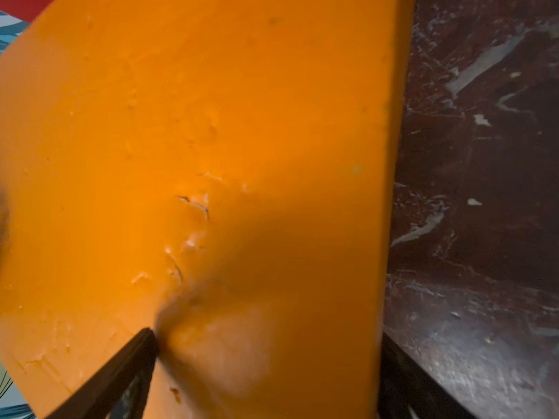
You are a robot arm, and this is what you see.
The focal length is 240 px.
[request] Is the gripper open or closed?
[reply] The gripper is open, with its two dark fingertips apart.
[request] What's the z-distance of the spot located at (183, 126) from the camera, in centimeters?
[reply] 8.5
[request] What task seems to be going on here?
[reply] Picking up or moving an orange object
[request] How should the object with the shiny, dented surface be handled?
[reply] Hold it gently by its edges so the surface doesn't get more dents or tears.
